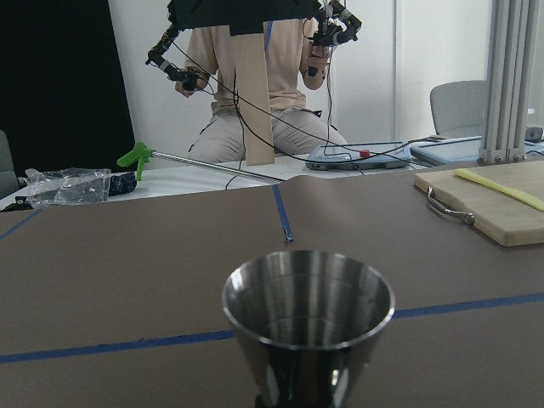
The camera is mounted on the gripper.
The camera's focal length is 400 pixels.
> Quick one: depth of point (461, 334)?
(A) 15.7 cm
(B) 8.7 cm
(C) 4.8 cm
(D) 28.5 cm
D
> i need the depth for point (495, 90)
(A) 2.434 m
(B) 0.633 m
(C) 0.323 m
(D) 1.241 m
B
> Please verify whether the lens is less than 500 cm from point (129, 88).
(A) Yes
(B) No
A
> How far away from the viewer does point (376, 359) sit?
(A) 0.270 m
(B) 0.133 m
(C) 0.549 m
A
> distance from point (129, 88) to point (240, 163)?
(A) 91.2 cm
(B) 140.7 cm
B
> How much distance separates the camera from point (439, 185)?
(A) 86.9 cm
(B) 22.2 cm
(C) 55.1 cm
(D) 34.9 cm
C
